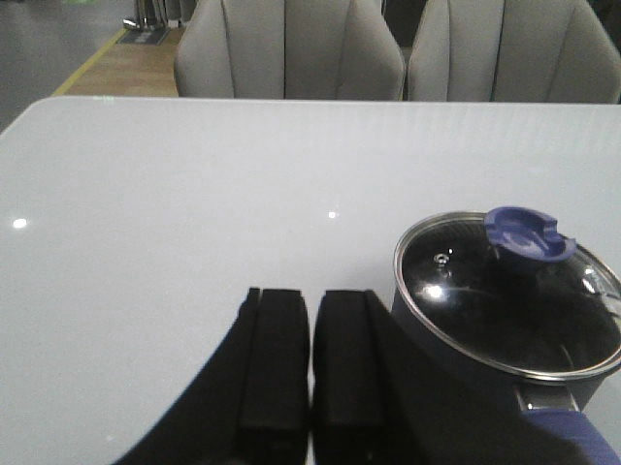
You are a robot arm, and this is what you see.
distance from camera to the spot at pixel (31,281) ... 47 cm
distance from camera to the spot at pixel (587,176) ... 69 cm
distance from camera to the spot at pixel (398,107) ... 86 cm
distance from camera to the spot at pixel (191,61) ... 92 cm
